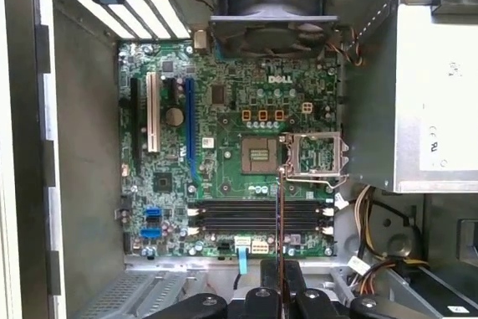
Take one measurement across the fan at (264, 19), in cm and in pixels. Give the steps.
True span ≈ 8.6 cm
Edges: (211, 18), (336, 21)
Span in the image = √((336 - 211)² + (21 - 18)²) = 125 px
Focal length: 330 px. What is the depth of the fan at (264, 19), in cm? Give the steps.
Distance from the camera = focal length × true span / span in the image = 330 × 8.6 / 125 = 22.7 cm
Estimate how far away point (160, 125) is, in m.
0.372
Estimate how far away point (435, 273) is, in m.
0.347
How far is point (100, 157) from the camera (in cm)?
33.5
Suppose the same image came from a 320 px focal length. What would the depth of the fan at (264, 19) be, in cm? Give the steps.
Distance from the camera = focal length × true span / span in the image = 320 × 8.6 / 125 = 22.0 cm
